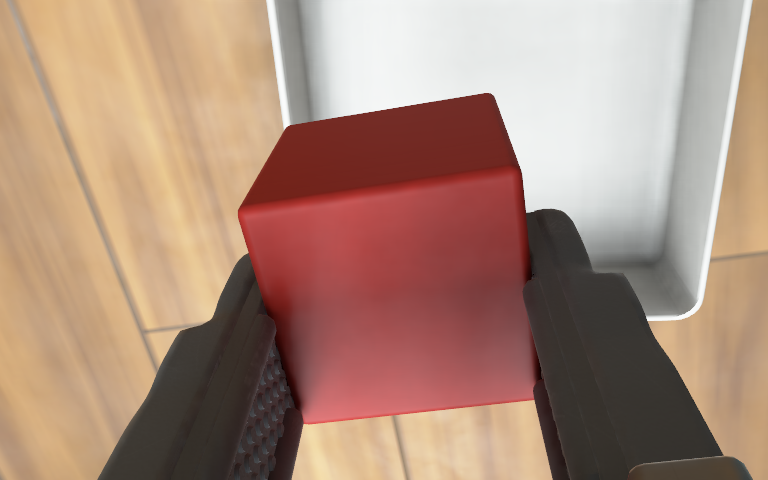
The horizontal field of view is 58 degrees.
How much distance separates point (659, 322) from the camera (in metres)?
0.338

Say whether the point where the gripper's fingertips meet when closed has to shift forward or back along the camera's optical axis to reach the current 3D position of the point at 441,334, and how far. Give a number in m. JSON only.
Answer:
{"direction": "back", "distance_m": 0.024}

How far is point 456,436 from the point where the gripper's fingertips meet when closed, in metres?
0.247

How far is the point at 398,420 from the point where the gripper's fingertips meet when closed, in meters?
0.238

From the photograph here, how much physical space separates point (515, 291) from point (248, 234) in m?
0.049

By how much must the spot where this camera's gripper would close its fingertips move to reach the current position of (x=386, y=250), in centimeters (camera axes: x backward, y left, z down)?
(3.2, 0.5, -0.8)

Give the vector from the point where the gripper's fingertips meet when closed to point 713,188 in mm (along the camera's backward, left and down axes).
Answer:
(-101, -116, -29)

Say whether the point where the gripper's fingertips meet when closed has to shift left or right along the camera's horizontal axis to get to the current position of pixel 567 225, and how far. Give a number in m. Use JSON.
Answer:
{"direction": "right", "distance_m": 0.030}

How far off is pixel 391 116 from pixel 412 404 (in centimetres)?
6.2

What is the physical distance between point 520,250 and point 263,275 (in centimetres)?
4.6

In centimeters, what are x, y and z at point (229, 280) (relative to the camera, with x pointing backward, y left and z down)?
(-14.0, 3.1, 0.8)

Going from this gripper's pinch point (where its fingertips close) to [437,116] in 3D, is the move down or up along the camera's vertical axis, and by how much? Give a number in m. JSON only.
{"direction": "up", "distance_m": 0.036}

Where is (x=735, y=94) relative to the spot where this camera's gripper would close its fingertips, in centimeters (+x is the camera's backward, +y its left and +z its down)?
(-8.4, -11.6, -6.0)

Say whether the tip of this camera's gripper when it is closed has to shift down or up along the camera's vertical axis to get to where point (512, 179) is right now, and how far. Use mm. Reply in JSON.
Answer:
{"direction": "up", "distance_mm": 20}

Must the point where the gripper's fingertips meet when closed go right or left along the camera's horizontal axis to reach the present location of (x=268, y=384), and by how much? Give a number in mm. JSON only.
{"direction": "left", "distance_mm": 27}

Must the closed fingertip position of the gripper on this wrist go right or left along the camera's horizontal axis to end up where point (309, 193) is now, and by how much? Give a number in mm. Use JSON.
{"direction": "left", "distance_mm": 18}

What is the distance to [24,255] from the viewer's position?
339 mm

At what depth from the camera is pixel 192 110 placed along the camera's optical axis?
301mm

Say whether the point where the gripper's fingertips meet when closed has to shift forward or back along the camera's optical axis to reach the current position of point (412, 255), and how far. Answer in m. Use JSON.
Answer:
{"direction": "back", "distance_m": 0.032}

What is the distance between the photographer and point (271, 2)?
0.231m
